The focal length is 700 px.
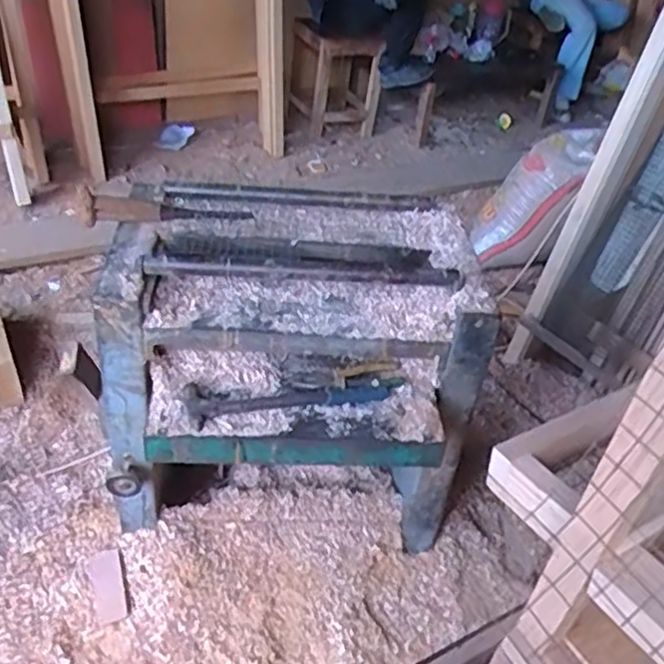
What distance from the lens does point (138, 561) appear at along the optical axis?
56.76 inches

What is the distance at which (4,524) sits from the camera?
168.9 centimetres

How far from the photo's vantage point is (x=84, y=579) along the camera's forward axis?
145.8cm

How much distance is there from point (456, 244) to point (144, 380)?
63.8 cm

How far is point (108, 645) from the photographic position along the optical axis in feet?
4.509

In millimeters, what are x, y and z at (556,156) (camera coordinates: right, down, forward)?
(862, -674, 2667)

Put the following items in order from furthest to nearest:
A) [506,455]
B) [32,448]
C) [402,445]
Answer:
[32,448] > [402,445] > [506,455]

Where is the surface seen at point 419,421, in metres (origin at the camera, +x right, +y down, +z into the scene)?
(0.149, 0.153, 1.190)

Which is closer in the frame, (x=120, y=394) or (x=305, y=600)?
(x=120, y=394)

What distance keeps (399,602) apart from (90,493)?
2.677 ft

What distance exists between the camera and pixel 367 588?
1.481 meters

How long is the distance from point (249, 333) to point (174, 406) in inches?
6.83

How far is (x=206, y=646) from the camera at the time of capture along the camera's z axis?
1.382 m

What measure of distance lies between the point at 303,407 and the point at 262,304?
0.195m

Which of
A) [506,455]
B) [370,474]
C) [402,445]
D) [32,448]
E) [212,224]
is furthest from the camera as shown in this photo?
[32,448]

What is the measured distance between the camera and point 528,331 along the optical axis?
2145 millimetres

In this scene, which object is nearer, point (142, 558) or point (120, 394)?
point (120, 394)

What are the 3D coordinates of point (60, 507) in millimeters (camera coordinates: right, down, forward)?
(-675, 437, 1729)

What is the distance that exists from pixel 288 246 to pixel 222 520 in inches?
23.97

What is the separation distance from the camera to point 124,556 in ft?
4.770

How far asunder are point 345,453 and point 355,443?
2.4 cm

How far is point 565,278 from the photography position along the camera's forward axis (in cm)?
207.7

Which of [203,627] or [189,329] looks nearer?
[189,329]
